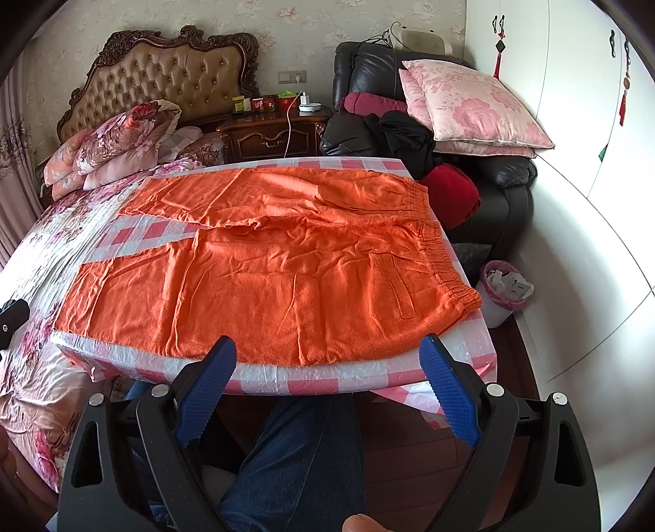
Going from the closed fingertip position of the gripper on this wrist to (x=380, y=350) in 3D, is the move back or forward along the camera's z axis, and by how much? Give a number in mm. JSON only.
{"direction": "forward", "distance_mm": 155}

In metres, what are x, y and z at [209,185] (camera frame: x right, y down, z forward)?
(-0.310, -0.226, 0.570)

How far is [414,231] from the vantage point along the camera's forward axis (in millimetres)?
413

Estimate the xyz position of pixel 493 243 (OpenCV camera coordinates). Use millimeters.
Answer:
(681, -124, 893)

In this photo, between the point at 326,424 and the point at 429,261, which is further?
the point at 429,261

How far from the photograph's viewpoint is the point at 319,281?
1.161ft

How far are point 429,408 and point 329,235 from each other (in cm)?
32.8

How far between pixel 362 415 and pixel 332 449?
1.754 feet

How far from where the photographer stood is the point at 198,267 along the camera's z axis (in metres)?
0.372

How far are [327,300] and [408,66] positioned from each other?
114.7 centimetres

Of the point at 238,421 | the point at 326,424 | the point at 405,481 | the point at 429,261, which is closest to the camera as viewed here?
the point at 326,424

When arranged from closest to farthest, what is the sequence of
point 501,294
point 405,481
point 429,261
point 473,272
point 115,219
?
point 429,261, point 115,219, point 405,481, point 501,294, point 473,272

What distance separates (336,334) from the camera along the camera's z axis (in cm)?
29.7

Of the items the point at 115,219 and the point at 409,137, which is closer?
the point at 115,219

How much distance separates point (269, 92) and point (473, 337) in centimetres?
172.2

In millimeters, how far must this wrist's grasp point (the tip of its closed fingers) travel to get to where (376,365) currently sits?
177

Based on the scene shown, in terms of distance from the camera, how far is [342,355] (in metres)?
0.278

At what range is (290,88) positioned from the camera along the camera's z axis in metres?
1.295

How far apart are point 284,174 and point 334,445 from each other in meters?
0.572

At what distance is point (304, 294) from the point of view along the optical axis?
33.7 centimetres

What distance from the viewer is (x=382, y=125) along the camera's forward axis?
822mm

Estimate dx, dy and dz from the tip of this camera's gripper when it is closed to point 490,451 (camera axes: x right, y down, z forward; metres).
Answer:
(0.041, 0.010, -0.086)

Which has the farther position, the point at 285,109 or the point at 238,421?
the point at 285,109

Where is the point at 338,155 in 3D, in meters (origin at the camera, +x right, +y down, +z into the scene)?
(0.028, -0.401, 0.797)

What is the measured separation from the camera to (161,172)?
996 mm

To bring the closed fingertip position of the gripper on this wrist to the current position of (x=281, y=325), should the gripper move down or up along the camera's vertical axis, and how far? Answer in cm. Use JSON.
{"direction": "down", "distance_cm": 2.9}

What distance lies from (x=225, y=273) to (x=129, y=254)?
270 millimetres
